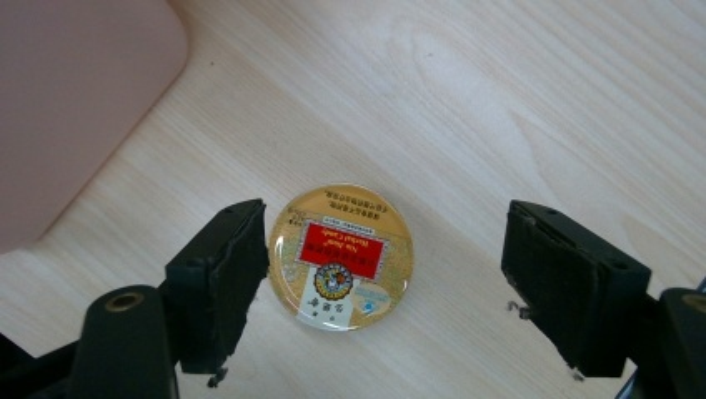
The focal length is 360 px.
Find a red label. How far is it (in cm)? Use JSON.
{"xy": [340, 256], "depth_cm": 16.8}
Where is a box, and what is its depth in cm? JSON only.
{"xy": [74, 100], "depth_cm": 13.6}
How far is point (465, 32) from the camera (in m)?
0.198
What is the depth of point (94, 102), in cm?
14.6
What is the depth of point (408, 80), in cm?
19.6
